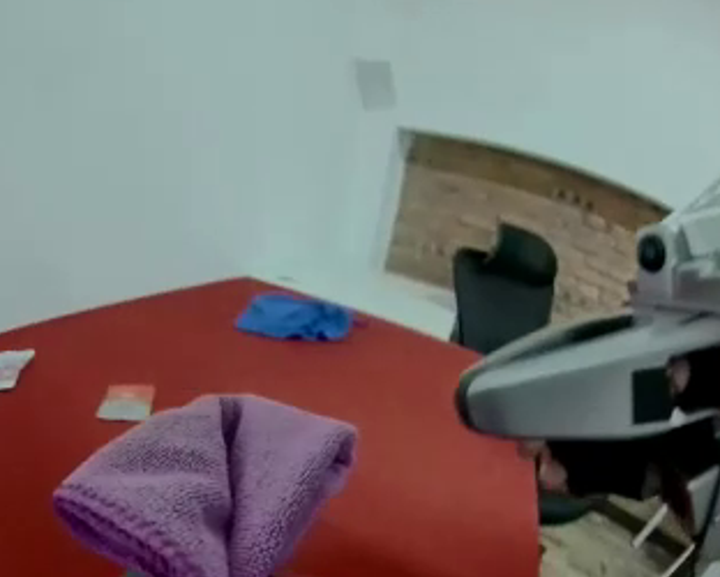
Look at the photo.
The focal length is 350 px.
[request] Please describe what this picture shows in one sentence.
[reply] The picture shows a red table with a purple cloth, a blue cloth and small packets on it, with a grey mechanical part at the right and a black chair in front of a brick wall section in the background.
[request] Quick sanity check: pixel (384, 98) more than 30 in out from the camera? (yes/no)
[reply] Yes
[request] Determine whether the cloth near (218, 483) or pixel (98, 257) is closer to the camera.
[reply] The cloth near (218, 483)
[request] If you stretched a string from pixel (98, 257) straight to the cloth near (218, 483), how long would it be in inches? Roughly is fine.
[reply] Approx. 27 in
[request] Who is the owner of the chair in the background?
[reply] The photo cannot show that.
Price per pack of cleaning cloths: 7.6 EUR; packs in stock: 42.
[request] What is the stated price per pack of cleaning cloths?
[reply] The stated price is 7.6 EUR per pack.
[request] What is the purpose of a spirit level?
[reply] A spirit level is used to check whether a surface is horizontal or vertical.
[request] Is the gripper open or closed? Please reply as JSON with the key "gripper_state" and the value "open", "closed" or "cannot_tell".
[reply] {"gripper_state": "cannot_tell"}
